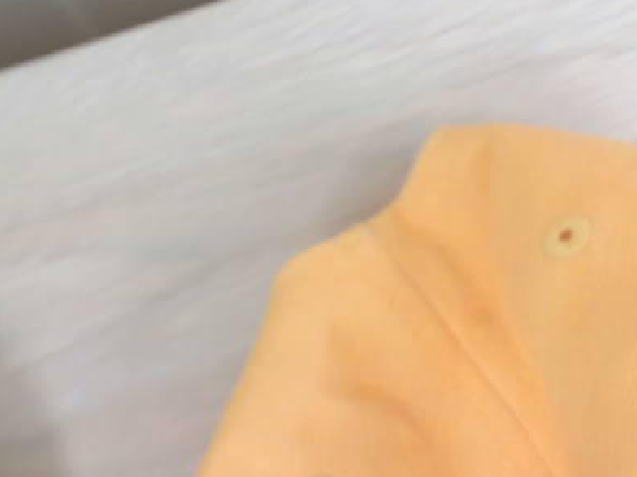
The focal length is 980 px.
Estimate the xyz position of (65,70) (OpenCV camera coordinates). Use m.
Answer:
(-0.057, -0.038, 0.229)

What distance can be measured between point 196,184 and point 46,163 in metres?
0.034

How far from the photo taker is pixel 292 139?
23.1 cm

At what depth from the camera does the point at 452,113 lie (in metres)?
0.233

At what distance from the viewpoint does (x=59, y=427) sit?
0.753ft

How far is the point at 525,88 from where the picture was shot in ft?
0.765

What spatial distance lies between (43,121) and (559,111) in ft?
0.392

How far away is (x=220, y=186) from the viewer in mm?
231

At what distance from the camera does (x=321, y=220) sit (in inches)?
9.10

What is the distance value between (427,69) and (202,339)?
0.082 m

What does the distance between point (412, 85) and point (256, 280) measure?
0.059 meters

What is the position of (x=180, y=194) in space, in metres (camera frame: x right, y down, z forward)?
(-0.032, -0.010, 0.231)

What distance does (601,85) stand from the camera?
0.234 m

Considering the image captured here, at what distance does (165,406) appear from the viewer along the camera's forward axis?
0.753 feet

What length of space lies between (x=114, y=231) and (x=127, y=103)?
30 millimetres

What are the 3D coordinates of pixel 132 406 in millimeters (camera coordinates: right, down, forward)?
(-43, 39, 229)

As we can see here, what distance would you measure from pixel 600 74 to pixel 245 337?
4.11 inches

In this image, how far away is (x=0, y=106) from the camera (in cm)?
22.8
